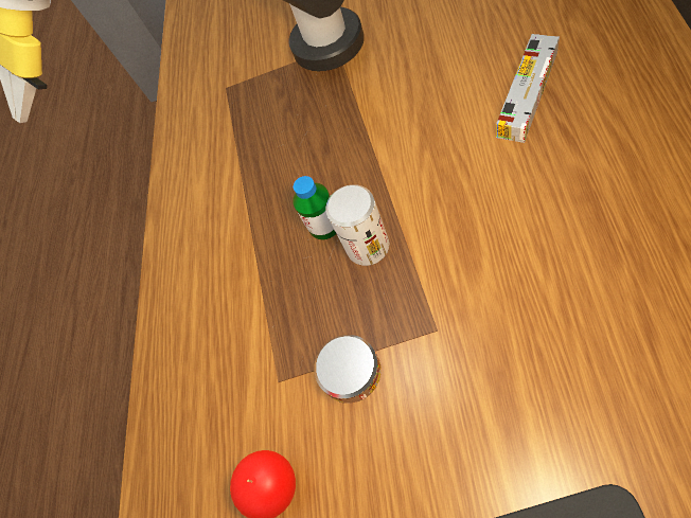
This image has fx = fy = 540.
the can located at column 348, row 369 camera depth: 0.704 metres
the box located at column 527, row 88 range from camera: 0.843 metres
depth reading for the bottle located at column 313, row 207: 0.774 metres
